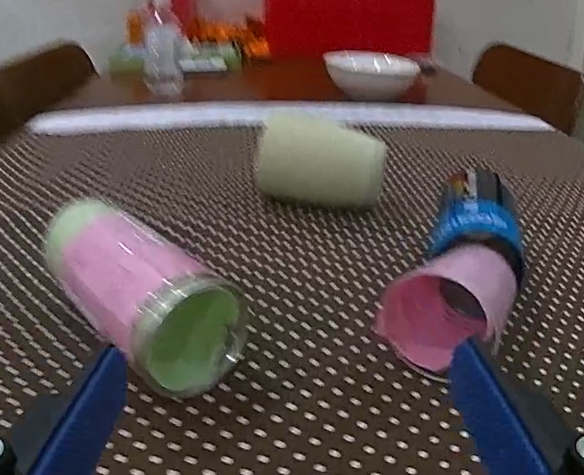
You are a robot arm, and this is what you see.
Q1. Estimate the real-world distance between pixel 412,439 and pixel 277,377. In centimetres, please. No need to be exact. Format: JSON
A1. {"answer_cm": 8}

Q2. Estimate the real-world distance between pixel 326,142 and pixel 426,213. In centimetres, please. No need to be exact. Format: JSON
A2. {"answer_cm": 12}

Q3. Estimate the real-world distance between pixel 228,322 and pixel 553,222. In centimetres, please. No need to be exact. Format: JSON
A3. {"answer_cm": 35}

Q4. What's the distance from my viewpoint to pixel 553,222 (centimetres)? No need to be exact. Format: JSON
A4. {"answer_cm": 44}

